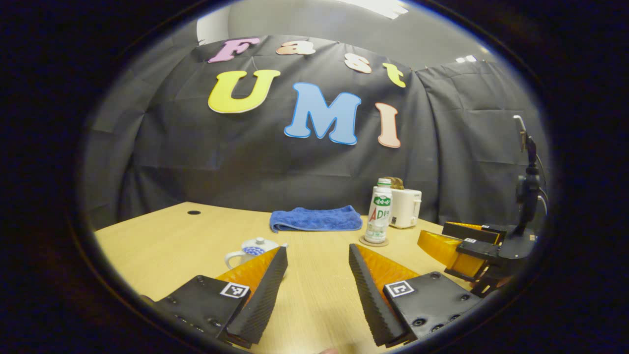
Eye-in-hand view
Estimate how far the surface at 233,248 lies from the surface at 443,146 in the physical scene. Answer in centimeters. Estimated: 112.3 cm.
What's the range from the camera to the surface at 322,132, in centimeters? 69.5 cm, roughly.
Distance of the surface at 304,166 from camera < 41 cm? no
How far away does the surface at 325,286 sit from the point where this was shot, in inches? Maybe 8.5 in.
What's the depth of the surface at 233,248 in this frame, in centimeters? Depth: 31.1 cm.
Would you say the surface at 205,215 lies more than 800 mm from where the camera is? no
